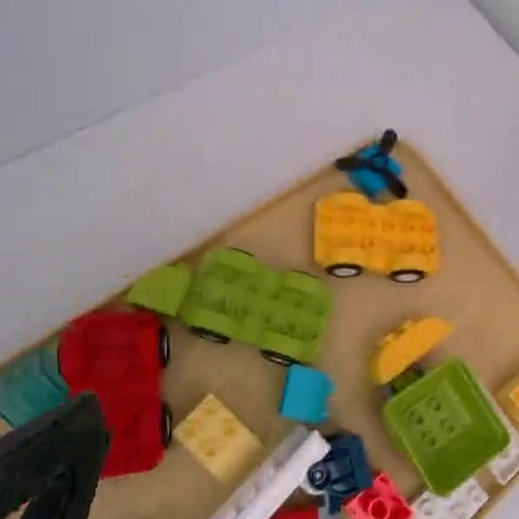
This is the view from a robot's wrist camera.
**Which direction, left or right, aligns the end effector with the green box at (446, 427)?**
right

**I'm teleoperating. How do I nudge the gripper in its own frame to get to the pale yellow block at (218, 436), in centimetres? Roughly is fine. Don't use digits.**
left by seven centimetres; down by sixteen centimetres; forward by thirteen centimetres

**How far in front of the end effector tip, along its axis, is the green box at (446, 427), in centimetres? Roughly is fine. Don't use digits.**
sixteen centimetres

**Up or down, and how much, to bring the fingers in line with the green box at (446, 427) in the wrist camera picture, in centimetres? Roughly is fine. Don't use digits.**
down by eighteen centimetres

